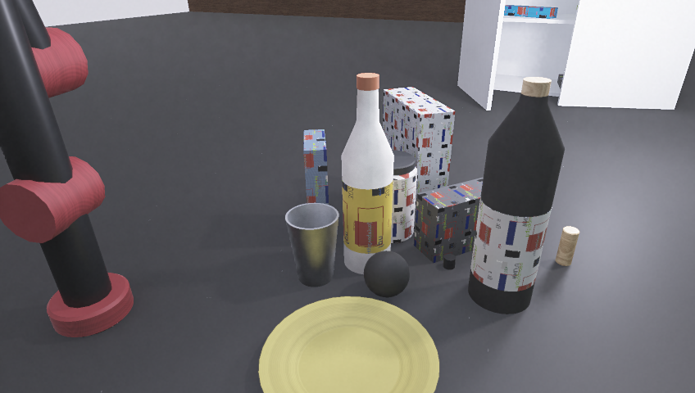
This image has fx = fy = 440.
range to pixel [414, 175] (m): 0.717
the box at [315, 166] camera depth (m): 0.698
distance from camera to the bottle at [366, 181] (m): 0.614
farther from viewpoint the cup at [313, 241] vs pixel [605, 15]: pixel [605, 15]
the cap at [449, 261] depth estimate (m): 0.688
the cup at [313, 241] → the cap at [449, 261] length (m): 0.224
